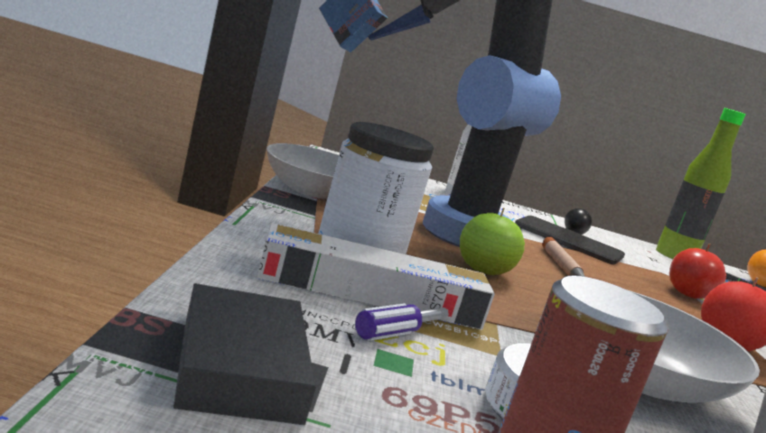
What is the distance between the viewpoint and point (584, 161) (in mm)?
1357

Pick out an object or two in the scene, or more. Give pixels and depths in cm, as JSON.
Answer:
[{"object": "box", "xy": [352, 20], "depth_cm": 103.2}, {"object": "bottle", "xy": [701, 190], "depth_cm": 106.3}]

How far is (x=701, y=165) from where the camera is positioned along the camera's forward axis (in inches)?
41.89

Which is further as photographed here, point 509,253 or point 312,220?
point 312,220

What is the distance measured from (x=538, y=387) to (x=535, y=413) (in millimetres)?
15

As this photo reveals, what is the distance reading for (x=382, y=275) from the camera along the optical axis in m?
0.611

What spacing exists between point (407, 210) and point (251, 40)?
6.194ft

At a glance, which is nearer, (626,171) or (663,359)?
(663,359)

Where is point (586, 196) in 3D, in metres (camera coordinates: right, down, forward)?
(0.383, -0.038, 1.374)

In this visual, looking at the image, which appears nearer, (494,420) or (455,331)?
(494,420)

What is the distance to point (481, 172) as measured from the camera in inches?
33.14

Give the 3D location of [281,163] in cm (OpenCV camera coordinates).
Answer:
(-11.8, -6.1, 84.6)

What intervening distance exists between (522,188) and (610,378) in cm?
101.4

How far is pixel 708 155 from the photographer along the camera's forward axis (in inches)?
41.82

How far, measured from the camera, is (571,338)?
39.0 cm

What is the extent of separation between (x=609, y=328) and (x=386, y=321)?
8.26 inches

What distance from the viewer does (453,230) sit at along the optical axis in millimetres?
842

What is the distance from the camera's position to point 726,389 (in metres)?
0.551
